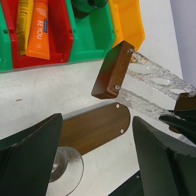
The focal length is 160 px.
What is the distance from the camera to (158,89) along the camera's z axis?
29.1 cm

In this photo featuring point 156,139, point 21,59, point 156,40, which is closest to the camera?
point 156,139

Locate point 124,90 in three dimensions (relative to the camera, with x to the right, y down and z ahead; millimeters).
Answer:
(35, -9, 210)

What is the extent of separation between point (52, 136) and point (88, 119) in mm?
297

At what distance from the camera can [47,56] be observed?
33.7 cm

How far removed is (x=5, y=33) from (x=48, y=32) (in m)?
0.134

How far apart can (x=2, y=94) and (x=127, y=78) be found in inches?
14.49

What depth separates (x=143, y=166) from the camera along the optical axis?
0.351 ft

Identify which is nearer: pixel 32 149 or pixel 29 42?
pixel 32 149

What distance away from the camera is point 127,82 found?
541 millimetres

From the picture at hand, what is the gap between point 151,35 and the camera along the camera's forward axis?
0.629 m

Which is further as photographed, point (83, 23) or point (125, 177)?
point (125, 177)

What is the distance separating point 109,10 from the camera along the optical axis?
1.315 feet

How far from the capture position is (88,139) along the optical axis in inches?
16.41

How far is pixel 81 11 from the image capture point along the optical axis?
36.5 cm

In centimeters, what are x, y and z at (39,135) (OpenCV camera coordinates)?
(-3.6, 2.3, 9.9)

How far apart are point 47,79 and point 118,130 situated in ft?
0.816
